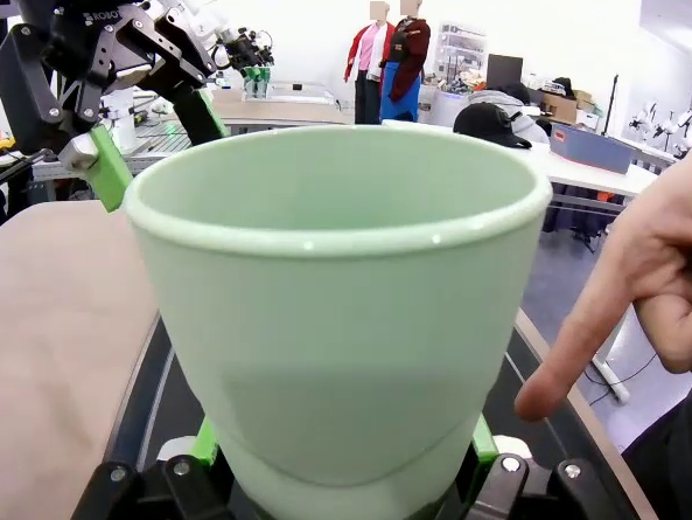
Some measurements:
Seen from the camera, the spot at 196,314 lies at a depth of 6 cm.
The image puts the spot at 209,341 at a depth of 6 cm.
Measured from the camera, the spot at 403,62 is 302 cm away.
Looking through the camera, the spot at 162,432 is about 20 cm away.
